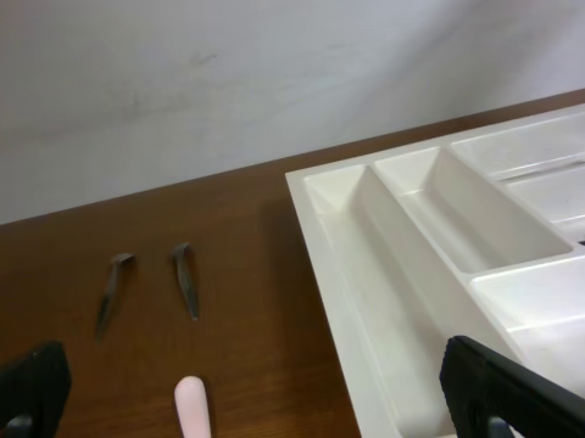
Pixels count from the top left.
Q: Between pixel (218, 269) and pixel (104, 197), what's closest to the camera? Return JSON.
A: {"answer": "pixel (218, 269)"}
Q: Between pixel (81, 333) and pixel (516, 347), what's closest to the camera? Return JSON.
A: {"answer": "pixel (516, 347)"}
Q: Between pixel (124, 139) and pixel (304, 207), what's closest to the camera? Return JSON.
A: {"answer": "pixel (304, 207)"}
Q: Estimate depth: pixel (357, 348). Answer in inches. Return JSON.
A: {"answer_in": 9.0}
